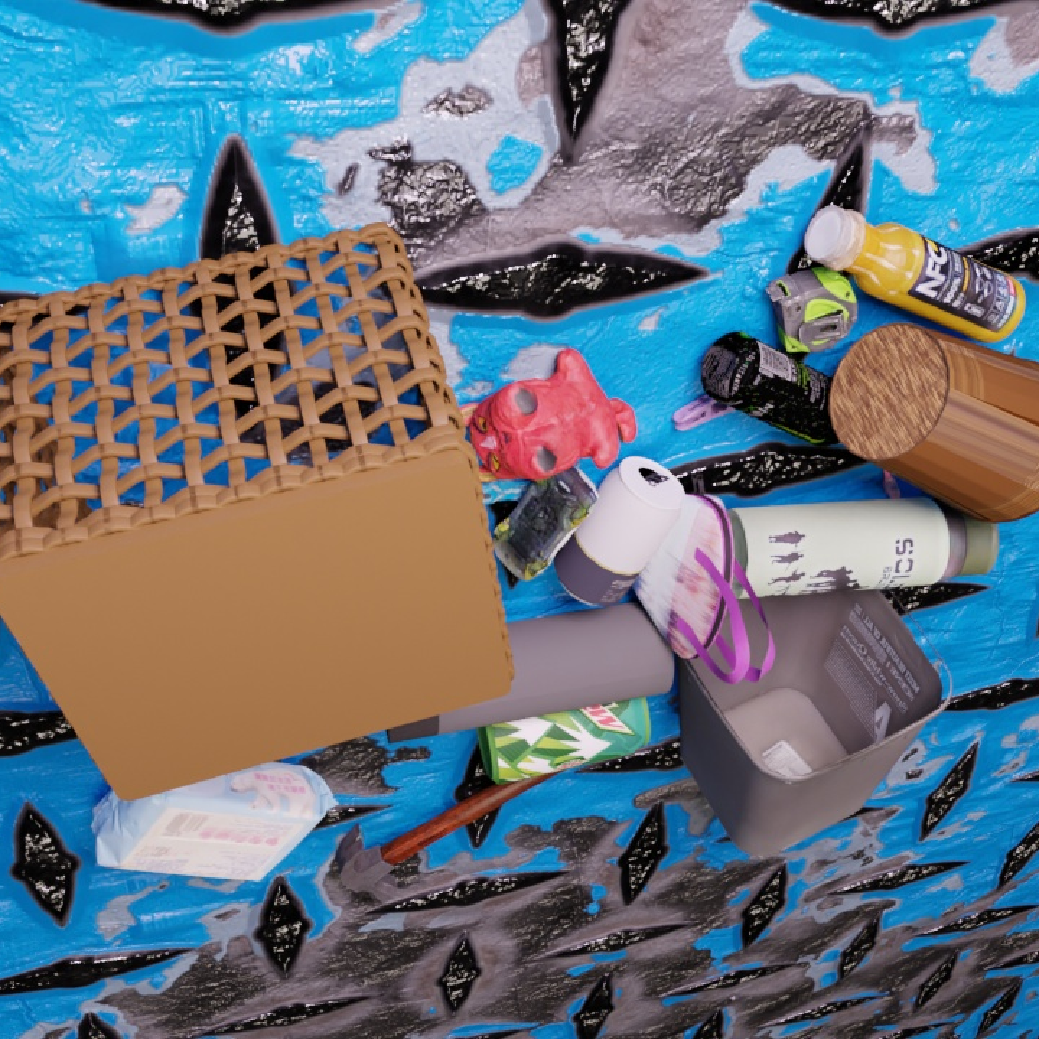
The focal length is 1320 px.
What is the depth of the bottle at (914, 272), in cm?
94.0
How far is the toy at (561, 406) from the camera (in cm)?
94.3
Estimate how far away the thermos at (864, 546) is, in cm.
112.0
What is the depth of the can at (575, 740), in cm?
118.2
